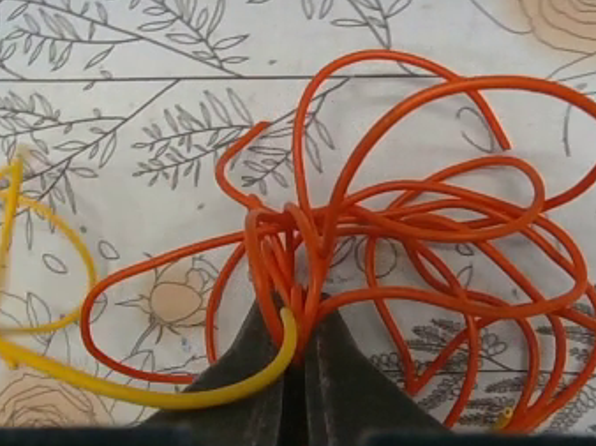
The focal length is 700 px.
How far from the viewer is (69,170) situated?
169 mm

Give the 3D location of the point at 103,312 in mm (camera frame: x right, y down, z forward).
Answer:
(-47, 22, 168)

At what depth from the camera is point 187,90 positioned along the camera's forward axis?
159 millimetres

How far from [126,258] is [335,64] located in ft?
0.221

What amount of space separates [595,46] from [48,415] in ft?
0.499

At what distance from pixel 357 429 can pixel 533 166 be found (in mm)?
81

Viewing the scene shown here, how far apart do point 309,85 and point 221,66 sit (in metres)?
0.022

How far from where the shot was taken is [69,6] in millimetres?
167

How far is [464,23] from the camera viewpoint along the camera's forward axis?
0.142 metres

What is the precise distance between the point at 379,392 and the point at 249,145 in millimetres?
79

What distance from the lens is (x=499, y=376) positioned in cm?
14.3

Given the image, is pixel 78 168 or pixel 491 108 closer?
pixel 491 108

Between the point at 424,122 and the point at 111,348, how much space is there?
0.091 meters

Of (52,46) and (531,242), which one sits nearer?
(531,242)

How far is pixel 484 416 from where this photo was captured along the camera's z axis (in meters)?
0.143

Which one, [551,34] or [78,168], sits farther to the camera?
[78,168]

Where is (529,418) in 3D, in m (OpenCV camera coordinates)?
(0.046, 0.039, 0.136)

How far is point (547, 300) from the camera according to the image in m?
0.130

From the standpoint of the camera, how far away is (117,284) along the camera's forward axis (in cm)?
16.7

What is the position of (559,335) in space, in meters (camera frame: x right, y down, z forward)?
(0.052, 0.022, 0.136)

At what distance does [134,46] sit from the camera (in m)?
0.163
